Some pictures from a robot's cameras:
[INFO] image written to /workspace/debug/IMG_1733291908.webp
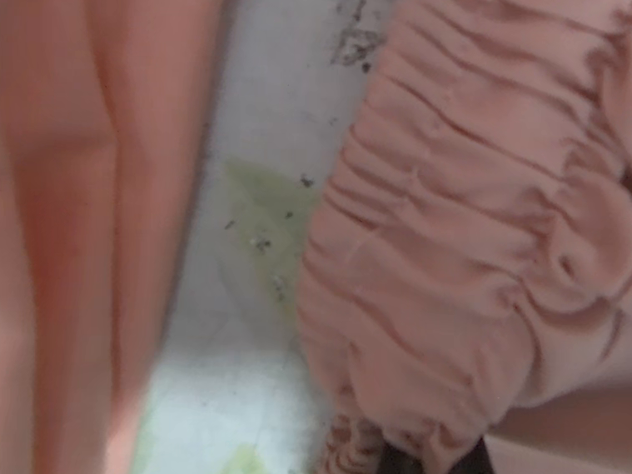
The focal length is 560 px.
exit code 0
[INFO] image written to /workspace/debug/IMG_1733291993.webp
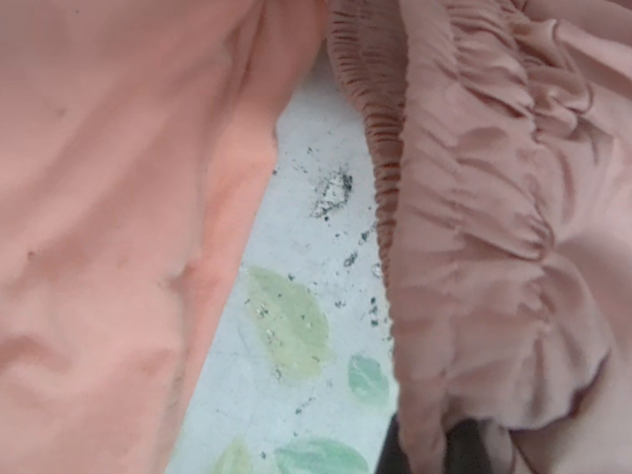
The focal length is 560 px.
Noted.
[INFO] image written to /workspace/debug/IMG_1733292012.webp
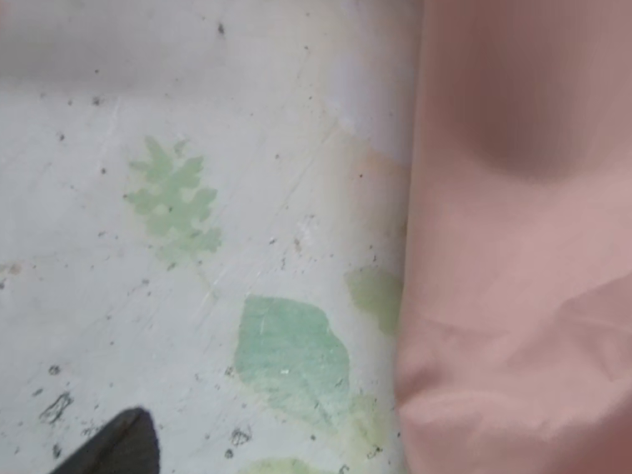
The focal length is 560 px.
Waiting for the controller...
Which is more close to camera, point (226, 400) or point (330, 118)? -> point (330, 118)
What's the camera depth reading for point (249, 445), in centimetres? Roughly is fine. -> 20
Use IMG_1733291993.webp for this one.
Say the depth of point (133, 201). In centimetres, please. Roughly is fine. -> 17
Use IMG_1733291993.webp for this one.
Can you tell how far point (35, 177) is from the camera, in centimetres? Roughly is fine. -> 17
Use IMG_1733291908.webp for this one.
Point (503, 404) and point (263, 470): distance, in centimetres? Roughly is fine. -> 6
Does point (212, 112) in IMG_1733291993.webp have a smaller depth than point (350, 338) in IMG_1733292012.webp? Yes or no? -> yes
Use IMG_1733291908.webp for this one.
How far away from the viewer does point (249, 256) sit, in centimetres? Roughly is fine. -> 11
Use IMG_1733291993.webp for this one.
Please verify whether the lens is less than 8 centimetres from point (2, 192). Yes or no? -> no
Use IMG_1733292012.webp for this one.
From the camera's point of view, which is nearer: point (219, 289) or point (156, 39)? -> point (156, 39)
